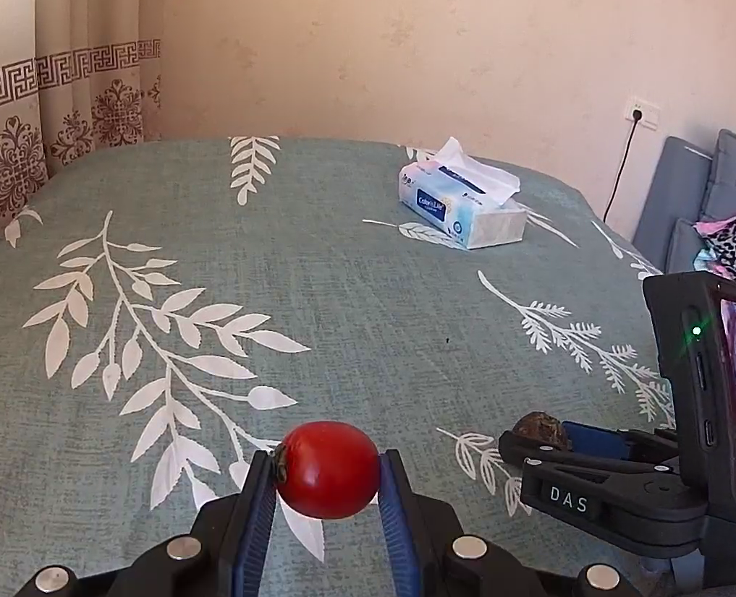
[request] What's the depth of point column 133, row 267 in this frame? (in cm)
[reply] 33.4 cm
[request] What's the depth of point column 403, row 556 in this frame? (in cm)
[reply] 7.4 cm
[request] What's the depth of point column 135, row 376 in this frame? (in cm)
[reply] 24.8 cm
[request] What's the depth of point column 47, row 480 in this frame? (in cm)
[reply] 17.4 cm
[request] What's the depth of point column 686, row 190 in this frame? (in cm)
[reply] 134.7 cm
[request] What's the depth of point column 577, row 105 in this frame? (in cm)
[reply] 124.7 cm
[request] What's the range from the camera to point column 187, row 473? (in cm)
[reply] 20.4 cm
